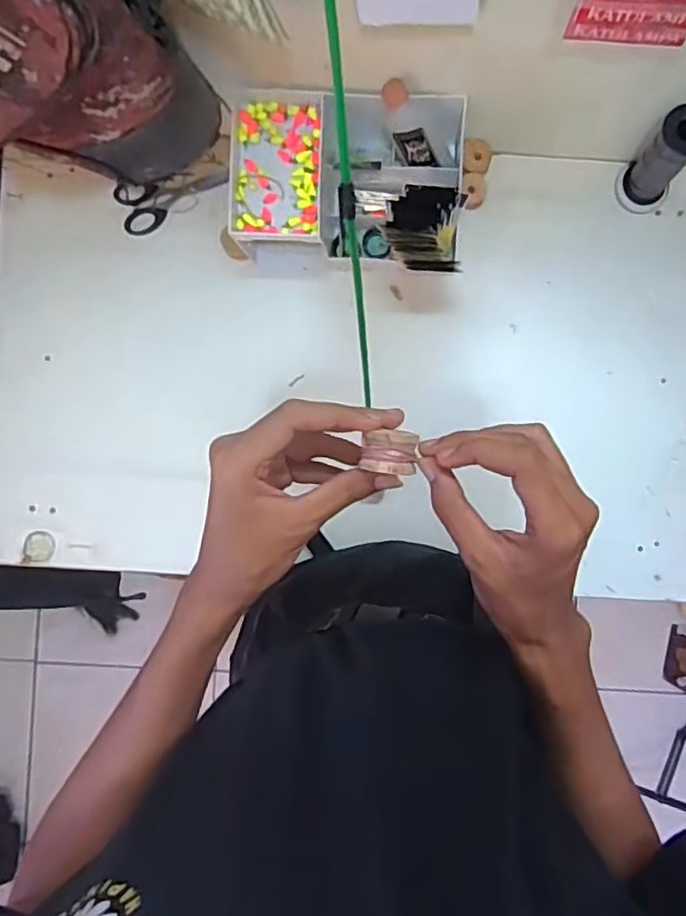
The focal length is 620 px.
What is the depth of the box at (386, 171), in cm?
66.5
